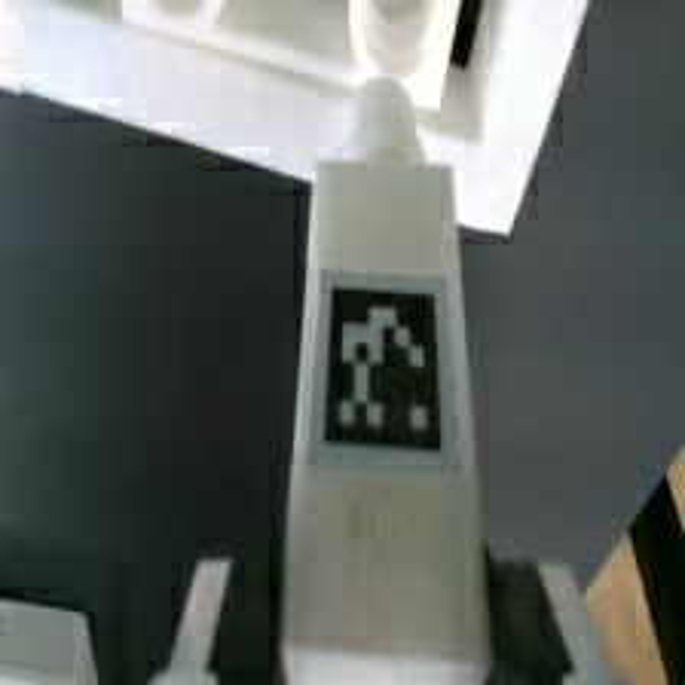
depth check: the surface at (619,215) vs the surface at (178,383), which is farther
the surface at (178,383)
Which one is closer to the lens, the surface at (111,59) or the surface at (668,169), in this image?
the surface at (111,59)
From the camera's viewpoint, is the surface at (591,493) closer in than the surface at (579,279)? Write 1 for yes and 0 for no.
0
